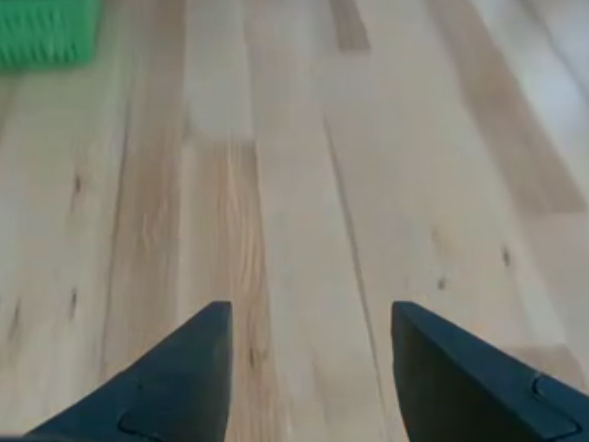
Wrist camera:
point column 352, row 82 camera depth (inches):
14.4
point column 516, row 220 distance from viewpoint (inches):
11.7
range to point column 189, row 16 (inches):
16.3
measured depth of point column 238, row 101 (inches):
13.9
